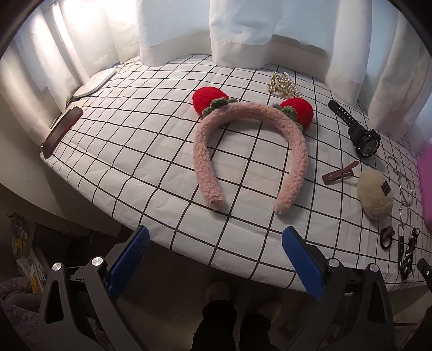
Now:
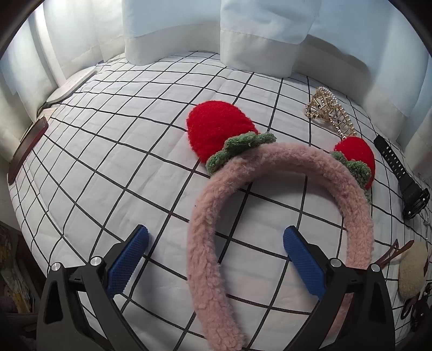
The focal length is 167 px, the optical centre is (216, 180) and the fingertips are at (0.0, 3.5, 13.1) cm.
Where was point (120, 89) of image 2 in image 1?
[144, 84]
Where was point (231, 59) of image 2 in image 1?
[219, 60]
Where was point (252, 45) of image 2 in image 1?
[232, 49]
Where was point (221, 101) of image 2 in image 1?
[211, 86]
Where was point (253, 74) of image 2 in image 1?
[235, 69]
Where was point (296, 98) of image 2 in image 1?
[263, 81]
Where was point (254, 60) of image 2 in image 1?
[234, 59]
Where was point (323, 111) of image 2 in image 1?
[277, 86]
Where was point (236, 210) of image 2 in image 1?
[219, 136]
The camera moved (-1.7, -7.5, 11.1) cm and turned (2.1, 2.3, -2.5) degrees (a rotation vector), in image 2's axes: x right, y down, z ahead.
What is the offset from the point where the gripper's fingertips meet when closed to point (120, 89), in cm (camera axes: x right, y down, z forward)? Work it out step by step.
Same point in image 1: (144, 84)
Lens distortion: too large to triangulate
Estimated depth ~ 20.8 cm
Right of the camera ~ -15.5 cm
Down from the camera ~ -14.7 cm
From the fingertips = (right, down, depth) - fingertips = (-15.5, -14.7, 20.8) - (0.0, 3.5, 13.1) = (-15.5, -18.2, 7.7) cm
Would closing now pinch that exact spot? no
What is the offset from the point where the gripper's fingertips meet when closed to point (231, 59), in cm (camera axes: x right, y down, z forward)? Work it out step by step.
Same point in image 1: (219, 60)
Lens distortion: noticeable, but triangulation still works here
Corrected for the turn = (219, 60) rotated by (-2.1, -2.3, 2.5) degrees = (217, 69)
Parallax in x = 217 - 231 = -14 px
Pixels from centre = 217 - 216 = 1 px
Depth = (focal length * move right - pixels from centre * move ahead) / parallax = (167 * (-1.7) - 1 * 11.1) / (-14) = (-283.9 - 11.1) / (-14) = -295 / (-14) = 21.1 cm
Right of the camera ~ 2.4 cm
Down from the camera ~ -18.9 cm
From the fingertips = (right, down, depth) - fingertips = (2.4, -18.9, 21.1) - (0.0, 3.5, 13.1) = (2.4, -22.4, 8.0) cm
Would closing now pinch that exact spot? no
